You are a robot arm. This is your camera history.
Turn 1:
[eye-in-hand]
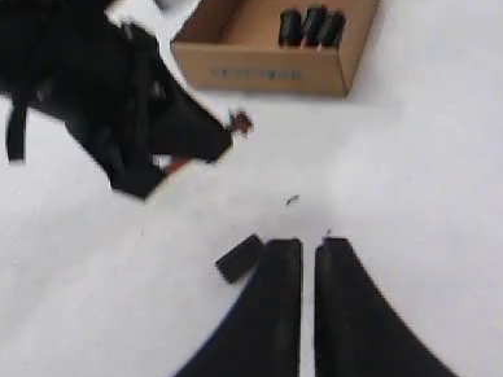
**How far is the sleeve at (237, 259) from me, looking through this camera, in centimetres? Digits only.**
42.4

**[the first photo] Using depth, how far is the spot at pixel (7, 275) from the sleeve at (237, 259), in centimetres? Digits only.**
17.7

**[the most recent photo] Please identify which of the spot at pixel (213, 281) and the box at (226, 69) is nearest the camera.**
spot at pixel (213, 281)

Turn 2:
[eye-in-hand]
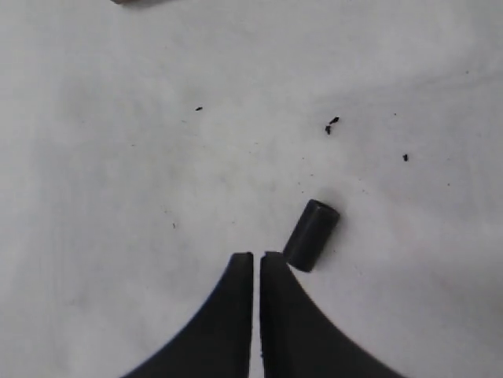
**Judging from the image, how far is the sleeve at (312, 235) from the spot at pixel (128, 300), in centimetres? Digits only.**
13.0

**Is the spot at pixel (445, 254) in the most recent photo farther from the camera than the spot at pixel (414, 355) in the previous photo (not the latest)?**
yes

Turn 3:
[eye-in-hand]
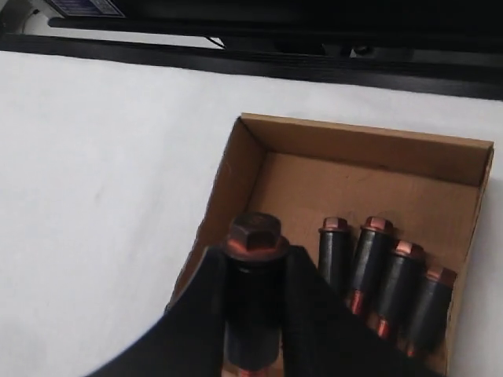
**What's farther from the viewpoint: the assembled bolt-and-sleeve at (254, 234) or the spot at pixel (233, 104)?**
spot at pixel (233, 104)

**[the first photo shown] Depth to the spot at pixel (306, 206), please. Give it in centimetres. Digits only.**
44.6

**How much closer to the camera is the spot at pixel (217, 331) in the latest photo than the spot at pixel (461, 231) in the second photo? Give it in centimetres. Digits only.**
10.6

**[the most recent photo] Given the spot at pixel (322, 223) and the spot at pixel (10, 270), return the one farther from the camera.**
spot at pixel (10, 270)

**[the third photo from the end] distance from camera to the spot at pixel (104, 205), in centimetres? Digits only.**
50.2

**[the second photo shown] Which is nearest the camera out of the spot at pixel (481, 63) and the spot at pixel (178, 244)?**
spot at pixel (481, 63)

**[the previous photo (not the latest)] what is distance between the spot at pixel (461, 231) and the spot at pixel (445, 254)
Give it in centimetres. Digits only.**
1.3

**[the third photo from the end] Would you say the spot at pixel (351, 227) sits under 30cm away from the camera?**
no

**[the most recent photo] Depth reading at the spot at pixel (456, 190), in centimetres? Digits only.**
23.4

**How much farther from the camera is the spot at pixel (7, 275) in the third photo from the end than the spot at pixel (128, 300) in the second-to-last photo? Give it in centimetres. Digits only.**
24.0

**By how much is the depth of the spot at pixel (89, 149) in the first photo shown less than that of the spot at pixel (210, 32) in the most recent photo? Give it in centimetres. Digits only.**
7.1

